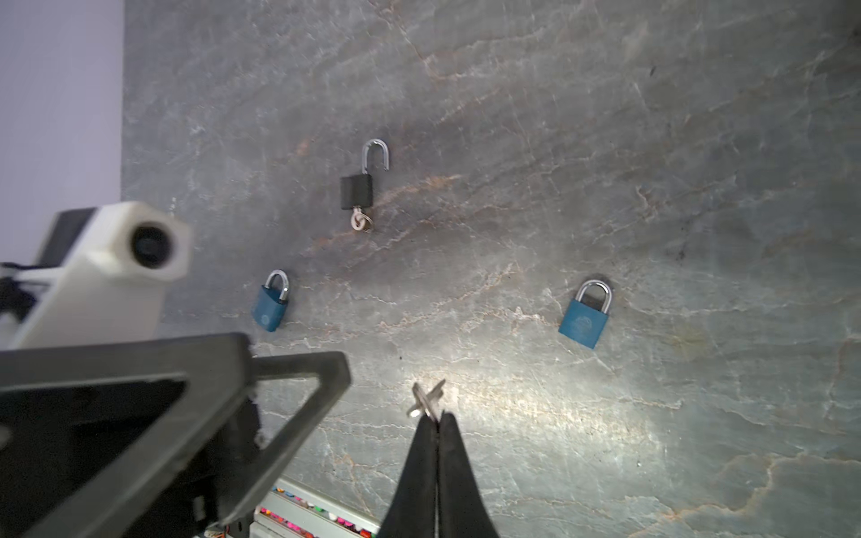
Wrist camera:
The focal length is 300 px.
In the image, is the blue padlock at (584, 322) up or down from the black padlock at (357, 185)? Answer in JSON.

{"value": "down"}

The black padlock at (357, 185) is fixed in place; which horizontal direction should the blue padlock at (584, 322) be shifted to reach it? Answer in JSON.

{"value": "left"}

